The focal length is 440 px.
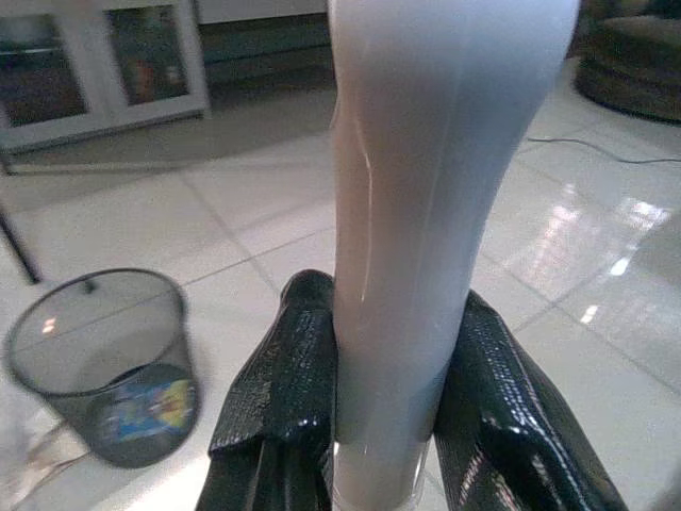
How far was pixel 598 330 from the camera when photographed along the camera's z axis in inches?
36.61

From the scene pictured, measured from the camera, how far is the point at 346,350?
0.069 metres

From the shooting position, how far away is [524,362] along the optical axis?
2.51 inches

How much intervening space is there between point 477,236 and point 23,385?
671 millimetres

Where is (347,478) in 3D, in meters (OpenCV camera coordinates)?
(0.001, 0.046, 0.090)

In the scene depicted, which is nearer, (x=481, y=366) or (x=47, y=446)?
(x=481, y=366)

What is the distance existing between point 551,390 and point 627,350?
1.018 m

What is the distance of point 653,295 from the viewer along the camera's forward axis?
1.016 metres

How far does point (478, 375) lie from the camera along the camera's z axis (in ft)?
0.205

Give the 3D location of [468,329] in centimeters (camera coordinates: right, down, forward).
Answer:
(2.0, 1.2, 7.0)

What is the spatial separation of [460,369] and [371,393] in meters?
0.015

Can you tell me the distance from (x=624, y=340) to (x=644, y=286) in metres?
0.207

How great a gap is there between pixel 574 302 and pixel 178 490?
88.4 cm

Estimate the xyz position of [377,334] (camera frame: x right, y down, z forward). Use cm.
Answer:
(0.5, 1.2, 6.4)

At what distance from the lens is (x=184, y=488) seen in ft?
2.217

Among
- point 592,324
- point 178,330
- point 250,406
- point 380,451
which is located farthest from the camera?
point 592,324

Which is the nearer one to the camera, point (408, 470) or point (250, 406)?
point (250, 406)

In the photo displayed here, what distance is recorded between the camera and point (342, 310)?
67 mm

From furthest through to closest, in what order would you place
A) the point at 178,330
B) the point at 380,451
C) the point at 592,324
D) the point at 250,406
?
the point at 592,324 → the point at 178,330 → the point at 380,451 → the point at 250,406

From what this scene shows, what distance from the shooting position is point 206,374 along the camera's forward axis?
810mm

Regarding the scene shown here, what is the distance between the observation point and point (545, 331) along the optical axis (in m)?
0.922

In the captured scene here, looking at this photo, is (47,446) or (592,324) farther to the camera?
(592,324)

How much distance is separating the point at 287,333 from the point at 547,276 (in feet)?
3.618
